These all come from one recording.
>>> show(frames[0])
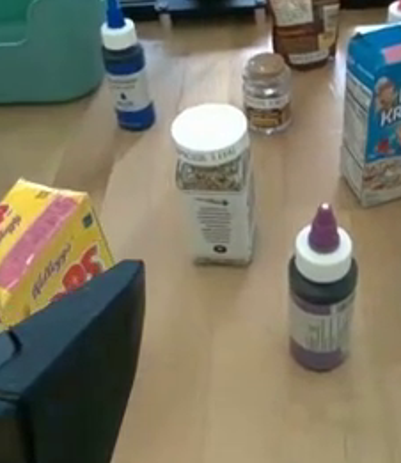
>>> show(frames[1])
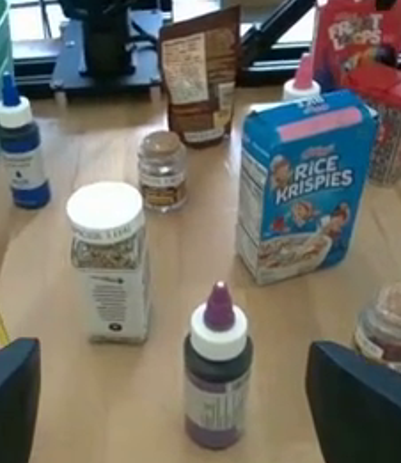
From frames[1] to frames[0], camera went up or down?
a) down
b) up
a) down
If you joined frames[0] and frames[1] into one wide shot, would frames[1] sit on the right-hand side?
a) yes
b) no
a) yes
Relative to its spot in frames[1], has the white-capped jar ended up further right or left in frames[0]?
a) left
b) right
b) right
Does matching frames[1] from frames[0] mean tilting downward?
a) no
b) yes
a) no
